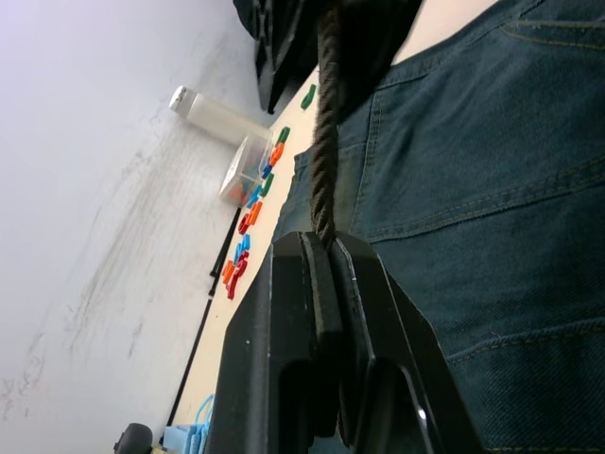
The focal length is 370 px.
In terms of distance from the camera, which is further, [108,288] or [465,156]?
[108,288]

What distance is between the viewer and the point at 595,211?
13.7 centimetres

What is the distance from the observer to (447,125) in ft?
0.827

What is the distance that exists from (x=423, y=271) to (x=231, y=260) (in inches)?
20.86

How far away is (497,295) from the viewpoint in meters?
0.158

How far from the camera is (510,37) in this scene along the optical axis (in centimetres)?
22.6

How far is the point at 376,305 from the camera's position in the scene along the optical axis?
0.065m

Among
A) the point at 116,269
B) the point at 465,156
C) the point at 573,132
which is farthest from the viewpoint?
the point at 116,269

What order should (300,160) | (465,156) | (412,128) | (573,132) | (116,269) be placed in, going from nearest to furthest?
(573,132) < (465,156) < (412,128) < (300,160) < (116,269)

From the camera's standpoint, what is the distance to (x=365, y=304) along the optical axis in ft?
0.211

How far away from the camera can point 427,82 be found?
29.9 cm

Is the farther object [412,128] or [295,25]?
[412,128]

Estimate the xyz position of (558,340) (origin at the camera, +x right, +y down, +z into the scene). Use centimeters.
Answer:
(9.0, 3.9, 12.9)

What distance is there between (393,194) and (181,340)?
0.531m

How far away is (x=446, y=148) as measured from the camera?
242mm

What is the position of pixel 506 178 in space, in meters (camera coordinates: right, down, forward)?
(0.102, -0.025, 0.183)

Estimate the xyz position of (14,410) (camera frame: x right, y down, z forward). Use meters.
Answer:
(-0.412, 0.262, 0.537)

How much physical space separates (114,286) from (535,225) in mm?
665

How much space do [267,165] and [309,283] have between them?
2.194 ft

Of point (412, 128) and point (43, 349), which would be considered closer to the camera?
point (412, 128)

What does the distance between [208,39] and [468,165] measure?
90.5 centimetres

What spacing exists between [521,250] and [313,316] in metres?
0.131

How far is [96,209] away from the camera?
0.691 m
